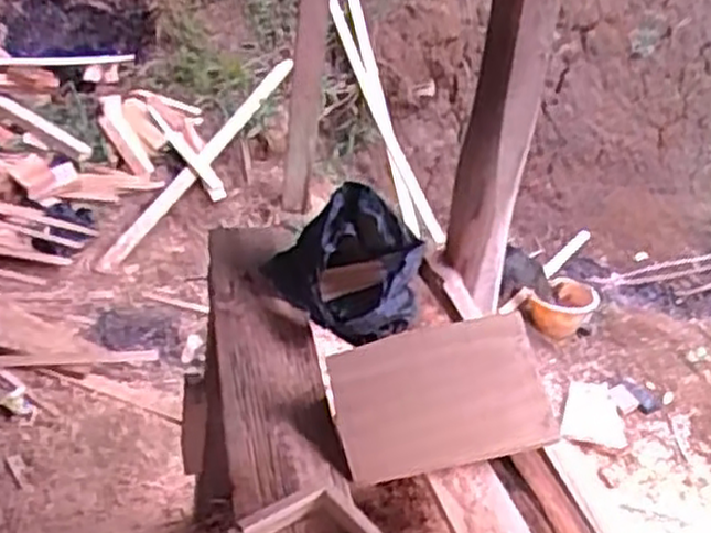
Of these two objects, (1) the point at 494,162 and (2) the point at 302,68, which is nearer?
(1) the point at 494,162

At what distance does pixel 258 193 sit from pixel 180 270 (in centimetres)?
34.3

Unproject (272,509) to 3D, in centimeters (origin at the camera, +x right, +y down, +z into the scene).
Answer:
(-10.0, 29.4, 106.2)

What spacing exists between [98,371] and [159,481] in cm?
39.7

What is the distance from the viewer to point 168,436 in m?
2.122

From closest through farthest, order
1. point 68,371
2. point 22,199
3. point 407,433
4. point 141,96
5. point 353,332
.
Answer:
1. point 407,433
2. point 353,332
3. point 68,371
4. point 22,199
5. point 141,96

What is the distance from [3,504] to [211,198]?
1.175 meters

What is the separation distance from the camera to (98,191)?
267.2 cm

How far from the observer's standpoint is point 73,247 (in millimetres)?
2522

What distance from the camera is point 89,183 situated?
2.682 metres

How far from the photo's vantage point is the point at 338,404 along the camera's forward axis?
3.891 feet

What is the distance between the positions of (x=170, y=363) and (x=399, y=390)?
4.187ft

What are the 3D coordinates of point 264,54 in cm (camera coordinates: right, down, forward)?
(-29.2, -67.8, 280.4)

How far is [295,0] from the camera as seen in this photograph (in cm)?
256.0

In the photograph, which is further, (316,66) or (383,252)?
(316,66)

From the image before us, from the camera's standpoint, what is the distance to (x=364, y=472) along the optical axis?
1.149 m

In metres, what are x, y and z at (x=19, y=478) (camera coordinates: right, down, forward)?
(-0.731, 0.461, 1.903)

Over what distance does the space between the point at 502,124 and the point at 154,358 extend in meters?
1.260

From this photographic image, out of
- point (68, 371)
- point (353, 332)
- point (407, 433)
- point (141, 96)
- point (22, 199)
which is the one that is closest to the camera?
point (407, 433)

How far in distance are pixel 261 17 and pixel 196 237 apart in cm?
76.5

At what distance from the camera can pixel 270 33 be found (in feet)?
9.327

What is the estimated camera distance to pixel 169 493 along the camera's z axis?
193.4 centimetres

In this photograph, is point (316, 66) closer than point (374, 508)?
No
